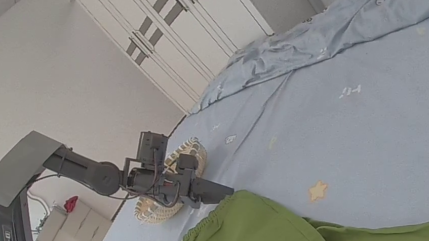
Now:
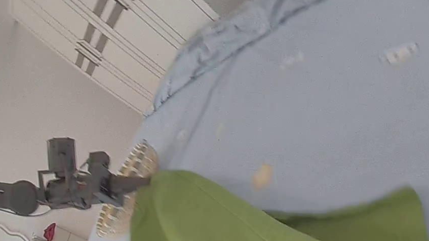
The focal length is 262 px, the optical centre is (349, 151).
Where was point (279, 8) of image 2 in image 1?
[339, 39]
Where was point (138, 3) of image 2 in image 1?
[197, 7]
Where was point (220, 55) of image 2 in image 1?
[275, 71]
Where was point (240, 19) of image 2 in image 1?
[300, 42]
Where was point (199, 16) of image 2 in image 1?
[254, 29]
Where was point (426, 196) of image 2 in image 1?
out of view
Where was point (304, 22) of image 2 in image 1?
[363, 56]
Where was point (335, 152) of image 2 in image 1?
[389, 181]
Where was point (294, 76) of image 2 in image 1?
[352, 106]
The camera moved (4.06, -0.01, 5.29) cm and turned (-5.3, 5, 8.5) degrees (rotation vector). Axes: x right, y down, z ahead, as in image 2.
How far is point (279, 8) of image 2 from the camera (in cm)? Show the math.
Match in image 1: (339, 39)
Lens distortion: too large to triangulate
Depth by eye ≈ 62.3 cm
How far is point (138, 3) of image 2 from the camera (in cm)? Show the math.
Match in image 1: (197, 7)
Lens distortion: too large to triangulate
Depth by eye ≈ 110.5 cm
